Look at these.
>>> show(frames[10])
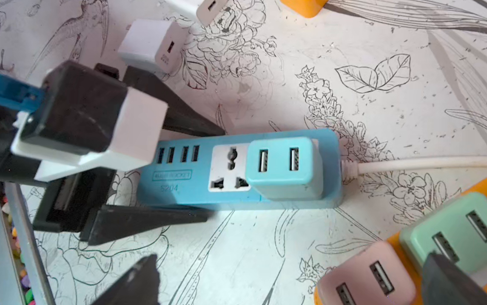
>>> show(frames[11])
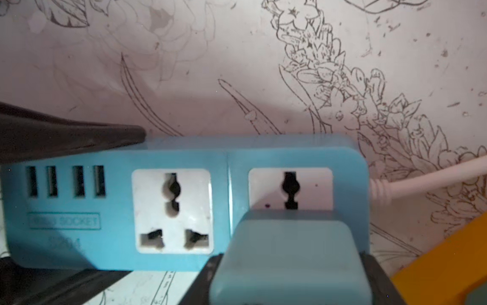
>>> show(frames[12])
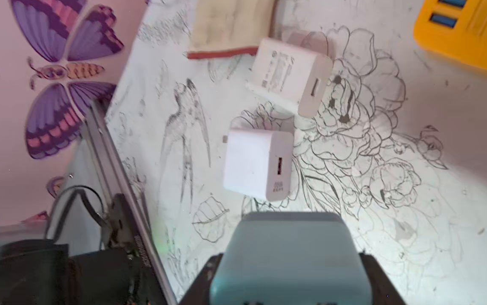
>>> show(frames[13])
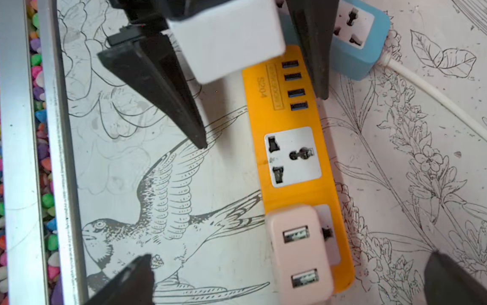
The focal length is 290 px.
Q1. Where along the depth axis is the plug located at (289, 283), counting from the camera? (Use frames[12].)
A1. about 2.7 in

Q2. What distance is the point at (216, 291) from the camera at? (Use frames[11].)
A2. about 3.0 in

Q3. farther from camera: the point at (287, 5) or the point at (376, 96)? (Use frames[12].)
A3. the point at (287, 5)

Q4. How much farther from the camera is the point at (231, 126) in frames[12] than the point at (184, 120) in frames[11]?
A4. 5.3 in

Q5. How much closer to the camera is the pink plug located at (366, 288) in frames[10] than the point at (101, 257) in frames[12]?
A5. 9.6 in

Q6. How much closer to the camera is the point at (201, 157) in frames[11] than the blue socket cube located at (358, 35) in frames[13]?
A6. 3.6 in

